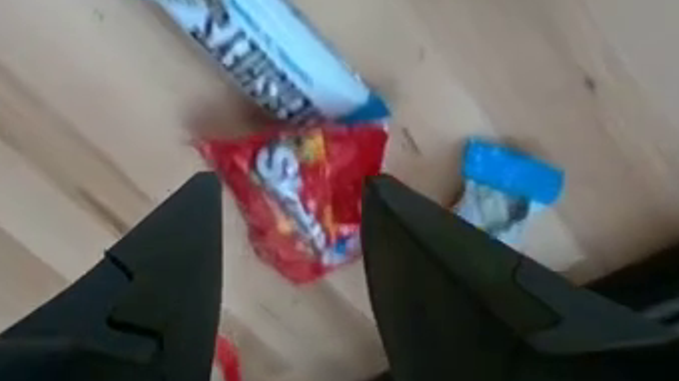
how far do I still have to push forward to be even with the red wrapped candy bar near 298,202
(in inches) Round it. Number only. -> 4
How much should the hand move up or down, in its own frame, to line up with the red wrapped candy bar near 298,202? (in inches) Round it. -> 2 down
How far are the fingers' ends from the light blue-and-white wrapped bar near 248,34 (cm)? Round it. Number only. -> 10
